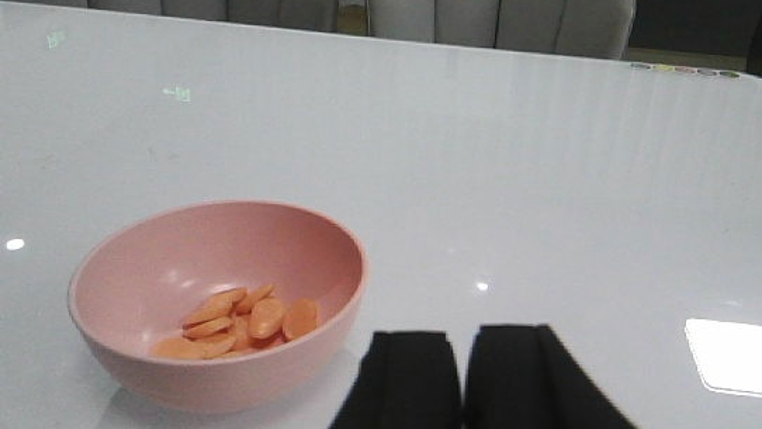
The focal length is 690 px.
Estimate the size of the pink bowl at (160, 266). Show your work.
True size ≈ 12.4 cm
Opposite edges: (69, 306), (359, 306)
Apparent size = 359 - 69 = 290 px
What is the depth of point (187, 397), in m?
0.29
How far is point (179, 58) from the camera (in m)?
0.78
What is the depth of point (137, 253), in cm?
36.3
